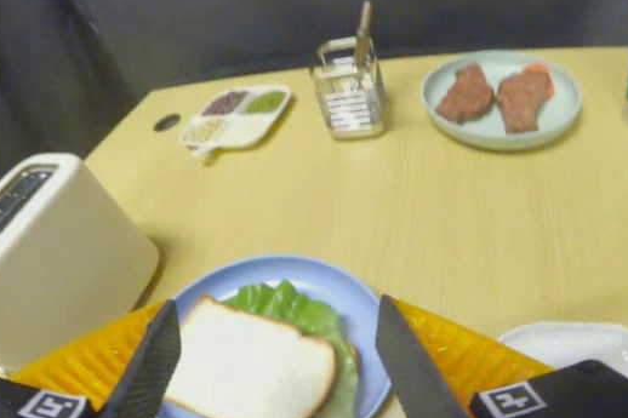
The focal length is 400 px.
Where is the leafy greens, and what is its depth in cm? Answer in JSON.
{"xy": [291, 307], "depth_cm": 30.0}
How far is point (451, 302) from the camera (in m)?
0.283
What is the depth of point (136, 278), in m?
0.365
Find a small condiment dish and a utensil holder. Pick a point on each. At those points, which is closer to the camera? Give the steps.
Small condiment dish: pixel (237, 116), depth ≈ 59.2 cm
Utensil holder: pixel (348, 90), depth ≈ 46.3 cm
Depths: 46.3 < 59.2
Answer: utensil holder
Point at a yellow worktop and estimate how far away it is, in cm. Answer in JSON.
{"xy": [588, 238], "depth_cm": 27.4}
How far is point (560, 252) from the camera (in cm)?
27.7
